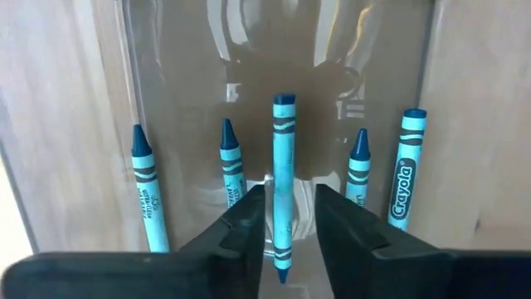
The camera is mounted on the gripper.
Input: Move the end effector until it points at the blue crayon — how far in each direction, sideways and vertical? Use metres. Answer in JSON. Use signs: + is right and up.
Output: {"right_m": -0.004, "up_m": 0.008}
